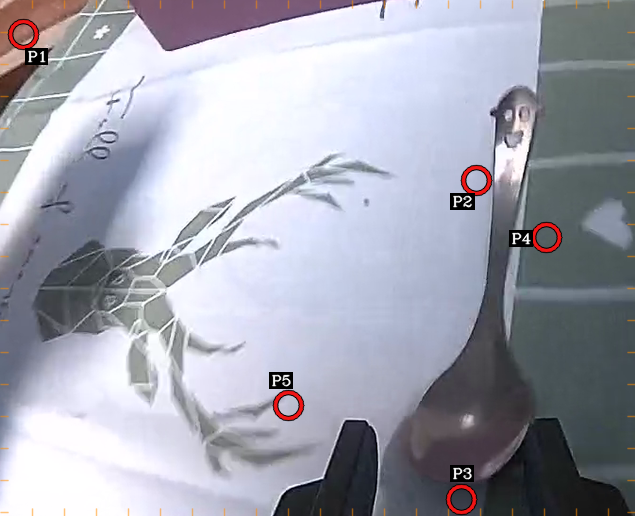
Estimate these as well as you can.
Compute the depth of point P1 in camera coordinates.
54.8 cm.
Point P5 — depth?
15.5 cm.
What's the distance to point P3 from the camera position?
11.9 cm.
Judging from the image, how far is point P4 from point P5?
8.4 cm.
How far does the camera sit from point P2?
17.2 cm.
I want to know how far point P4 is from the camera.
14.9 cm.
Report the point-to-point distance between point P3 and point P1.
63.7 cm.
